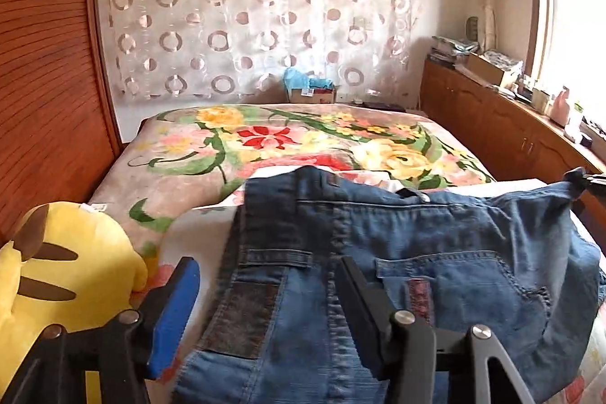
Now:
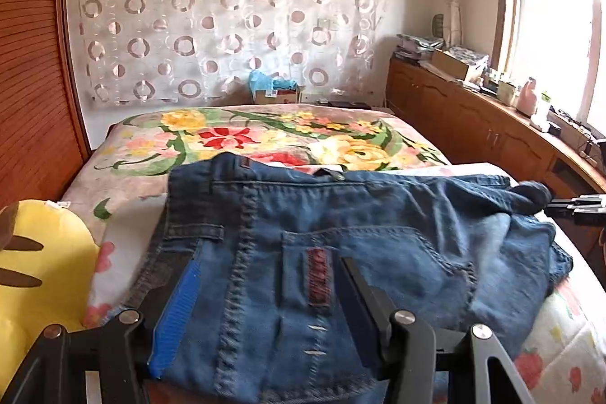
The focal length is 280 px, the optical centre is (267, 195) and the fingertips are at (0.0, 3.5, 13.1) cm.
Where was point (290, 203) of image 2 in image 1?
[381, 227]
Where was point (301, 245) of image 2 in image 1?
[396, 274]
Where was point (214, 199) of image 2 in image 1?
[299, 220]
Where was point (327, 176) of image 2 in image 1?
[414, 197]
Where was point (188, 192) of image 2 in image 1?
[268, 211]
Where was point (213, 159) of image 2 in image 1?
[294, 171]
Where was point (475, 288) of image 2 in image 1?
[550, 313]
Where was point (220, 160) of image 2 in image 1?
[304, 176]
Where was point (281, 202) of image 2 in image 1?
[373, 225]
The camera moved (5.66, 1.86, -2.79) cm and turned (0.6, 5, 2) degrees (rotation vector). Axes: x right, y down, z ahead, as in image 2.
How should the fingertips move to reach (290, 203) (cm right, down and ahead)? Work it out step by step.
Same point in image 1: (381, 227)
Lens distortion: too large to triangulate
Estimated depth ≈ 25.6 cm
Right of the camera = (x - centre x) · depth / focal length = (290 - 267) · 25.6 / 280 = 2.1 cm
Down from the camera = (y - centre y) · depth / focal length = (203 - 195) · 25.6 / 280 = 0.7 cm
From the fingertips = (right, down, depth) - fingertips = (2.1, 0.7, 25.6) - (0.0, 3.5, 13.1) = (2.1, -2.8, 12.5) cm
Is that point where the fingertips would close? no
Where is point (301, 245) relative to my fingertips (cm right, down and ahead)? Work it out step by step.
Same point in image 1: (396, 274)
Lens distortion: too large to triangulate
Estimated depth ≈ 22.6 cm
Right of the camera = (x - centre x) · depth / focal length = (301 - 267) · 22.6 / 280 = 2.7 cm
Down from the camera = (y - centre y) · depth / focal length = (245 - 195) · 22.6 / 280 = 4.0 cm
From the fingertips = (right, down, depth) - fingertips = (2.7, 4.0, 22.6) - (0.0, 3.5, 13.1) = (2.7, 0.5, 9.5) cm
Is that point where the fingertips would close? no
